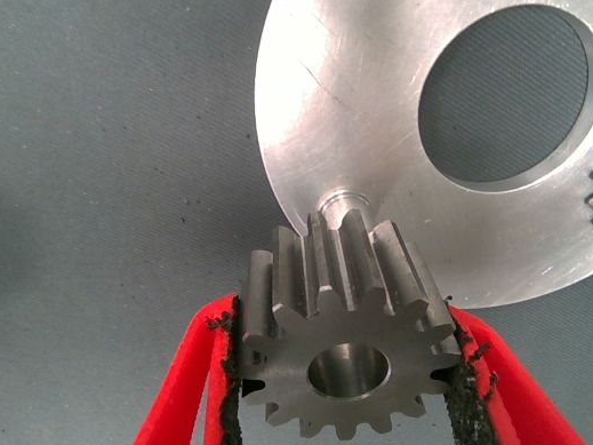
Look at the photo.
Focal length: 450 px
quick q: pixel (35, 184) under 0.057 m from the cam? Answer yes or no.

no

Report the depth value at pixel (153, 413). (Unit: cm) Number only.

6.6

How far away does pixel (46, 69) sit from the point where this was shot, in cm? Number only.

11.6

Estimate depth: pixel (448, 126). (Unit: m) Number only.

0.129

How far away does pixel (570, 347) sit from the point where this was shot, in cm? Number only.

17.3

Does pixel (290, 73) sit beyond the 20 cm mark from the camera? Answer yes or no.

no

